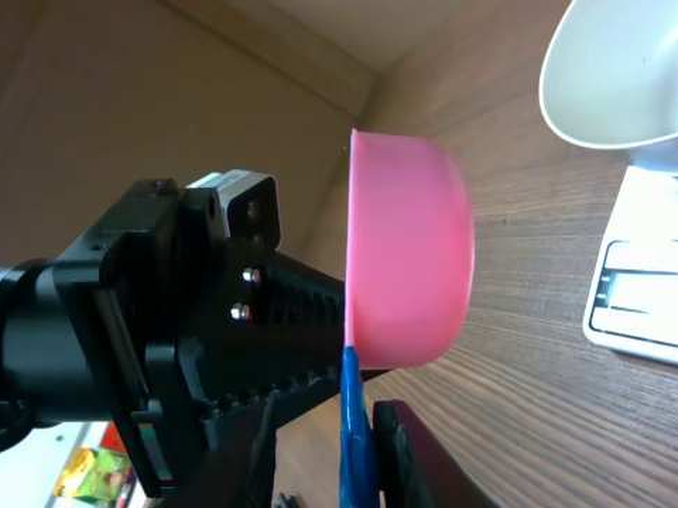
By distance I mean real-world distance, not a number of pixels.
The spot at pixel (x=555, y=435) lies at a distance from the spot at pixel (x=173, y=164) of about 30.7 inches.
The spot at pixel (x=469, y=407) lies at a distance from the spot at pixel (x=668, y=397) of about 5.7 inches.
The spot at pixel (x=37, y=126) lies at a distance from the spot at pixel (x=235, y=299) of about 33.1 inches.
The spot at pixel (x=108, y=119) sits 32.3 inches from the camera.
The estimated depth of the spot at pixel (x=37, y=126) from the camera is 30.9 inches.
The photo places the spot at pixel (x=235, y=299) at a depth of 5.8 inches.
